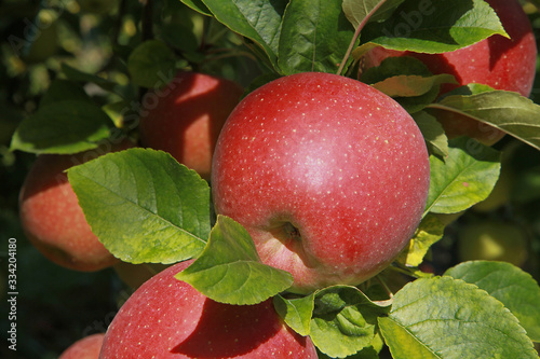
Distance from camera: which is greater, the large red apple seen at (322, 178) or pixel (469, 124)?
Answer: Pixel (469, 124), I'd say.
Can you tell how far the green leaf seen at (144, 205) is from the camera?
Answer: Roughly 33.4 centimeters from the viewpoint.
Find the distance between pixel (342, 277) and the camera.
Answer: I'd say 31.4 centimeters.
Estimate the camera's range to pixel (98, 217).
Answer: 32.7 centimeters from the camera.
Find the real distance, not the image one, between the green leaf seen at (144, 205) and the large red apple seen at (322, 178).
Answer: Roughly 7.6 centimeters in a straight line.
Work out how far pixel (207, 82) is from the camera's viewpoint.
Answer: Roughly 43.8 centimeters from the viewpoint.
